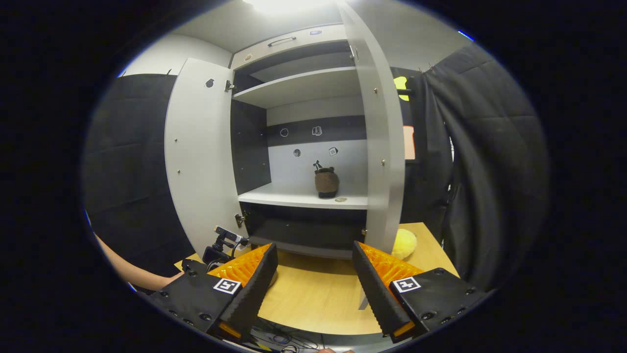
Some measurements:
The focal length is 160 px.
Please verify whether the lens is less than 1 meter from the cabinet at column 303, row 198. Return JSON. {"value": true}
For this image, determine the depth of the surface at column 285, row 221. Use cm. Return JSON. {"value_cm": 72.7}
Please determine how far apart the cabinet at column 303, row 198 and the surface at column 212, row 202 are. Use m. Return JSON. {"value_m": 0.300}
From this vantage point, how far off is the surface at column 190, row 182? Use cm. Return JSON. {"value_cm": 34.5}
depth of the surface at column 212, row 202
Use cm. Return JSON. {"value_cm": 41.7}
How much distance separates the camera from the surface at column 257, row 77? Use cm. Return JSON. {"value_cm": 56.7}
